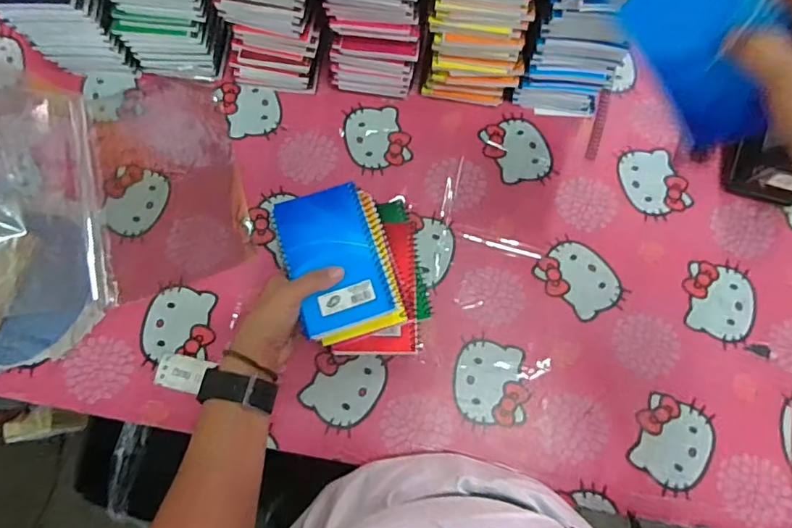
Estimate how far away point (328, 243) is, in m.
0.474
